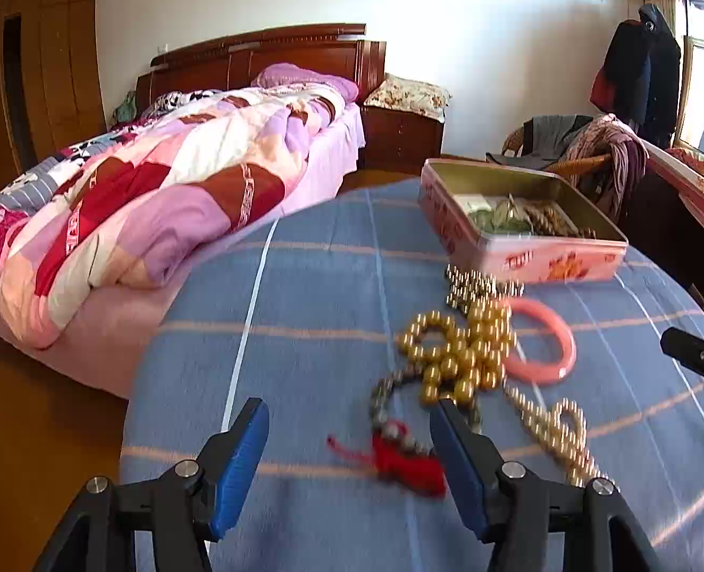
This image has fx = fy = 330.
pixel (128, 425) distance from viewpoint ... 0.139 m
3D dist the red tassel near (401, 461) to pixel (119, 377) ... 0.709 m
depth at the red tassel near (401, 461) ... 0.135 m
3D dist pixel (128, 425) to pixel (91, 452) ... 0.834 m
